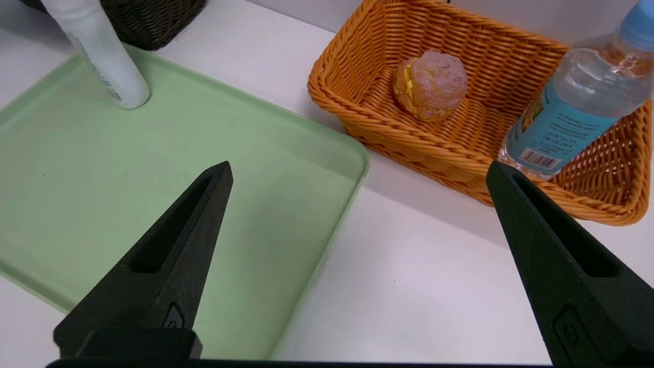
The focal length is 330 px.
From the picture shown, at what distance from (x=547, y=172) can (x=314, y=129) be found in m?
0.238

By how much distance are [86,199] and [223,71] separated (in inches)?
8.24

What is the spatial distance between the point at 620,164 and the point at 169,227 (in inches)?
13.99

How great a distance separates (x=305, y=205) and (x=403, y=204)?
0.327ft

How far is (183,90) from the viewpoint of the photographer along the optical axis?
0.389 meters

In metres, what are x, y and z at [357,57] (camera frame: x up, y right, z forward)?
(0.139, 0.030, 0.356)

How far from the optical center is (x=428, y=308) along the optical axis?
28.9cm

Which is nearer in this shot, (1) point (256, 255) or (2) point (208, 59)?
(1) point (256, 255)

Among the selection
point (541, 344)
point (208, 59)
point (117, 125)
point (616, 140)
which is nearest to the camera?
point (541, 344)

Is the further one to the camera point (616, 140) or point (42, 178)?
point (42, 178)

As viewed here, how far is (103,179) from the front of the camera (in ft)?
1.081

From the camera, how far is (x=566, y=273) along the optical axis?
0.075 meters

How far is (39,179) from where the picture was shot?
1.068 ft

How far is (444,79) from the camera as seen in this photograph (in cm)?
33.4

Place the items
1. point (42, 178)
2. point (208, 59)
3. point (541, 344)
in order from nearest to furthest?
point (541, 344) → point (42, 178) → point (208, 59)

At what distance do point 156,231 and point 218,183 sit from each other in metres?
0.027

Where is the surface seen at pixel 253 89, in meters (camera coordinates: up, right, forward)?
(0.117, -0.092, 0.400)

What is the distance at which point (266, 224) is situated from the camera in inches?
12.45

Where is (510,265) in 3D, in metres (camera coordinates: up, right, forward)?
(-0.075, 0.171, 0.312)

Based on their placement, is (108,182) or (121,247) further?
(108,182)

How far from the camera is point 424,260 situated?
0.310 m

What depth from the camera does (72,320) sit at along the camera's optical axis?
0.199ft

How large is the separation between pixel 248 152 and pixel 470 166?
0.720 ft
